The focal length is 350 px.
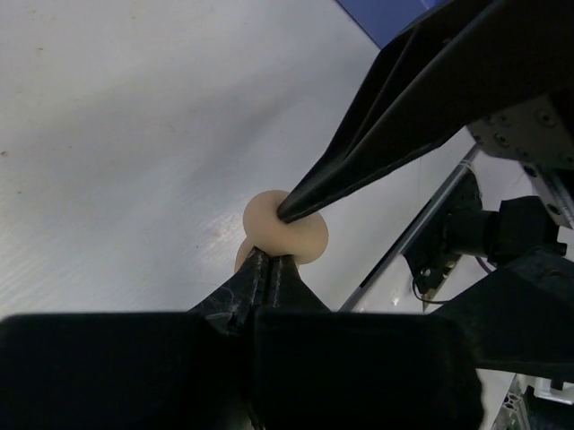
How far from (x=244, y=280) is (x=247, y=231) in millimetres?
39

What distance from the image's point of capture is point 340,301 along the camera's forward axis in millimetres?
382

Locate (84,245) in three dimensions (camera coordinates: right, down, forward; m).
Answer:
(-0.130, 0.018, 0.225)

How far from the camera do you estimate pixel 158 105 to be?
0.809 feet

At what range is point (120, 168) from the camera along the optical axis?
23.5 cm

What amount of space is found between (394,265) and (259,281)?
353 mm

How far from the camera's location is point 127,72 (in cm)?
23.3

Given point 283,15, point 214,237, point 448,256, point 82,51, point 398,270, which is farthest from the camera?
point 448,256

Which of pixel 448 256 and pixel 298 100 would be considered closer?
pixel 298 100

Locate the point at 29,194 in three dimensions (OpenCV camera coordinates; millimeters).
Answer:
(-152, -14, 205)

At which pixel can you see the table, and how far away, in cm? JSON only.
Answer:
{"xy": [108, 134], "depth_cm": 22.9}

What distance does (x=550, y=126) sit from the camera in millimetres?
99

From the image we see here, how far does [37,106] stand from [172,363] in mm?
231

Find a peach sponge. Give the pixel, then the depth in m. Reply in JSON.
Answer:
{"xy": [300, 236], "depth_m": 0.139}

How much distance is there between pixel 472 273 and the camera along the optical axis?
56.0 cm

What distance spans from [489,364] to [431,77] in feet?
0.345

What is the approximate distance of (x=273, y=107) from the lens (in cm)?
30.8

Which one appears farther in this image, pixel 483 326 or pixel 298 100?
pixel 298 100

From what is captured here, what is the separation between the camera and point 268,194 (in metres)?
0.143
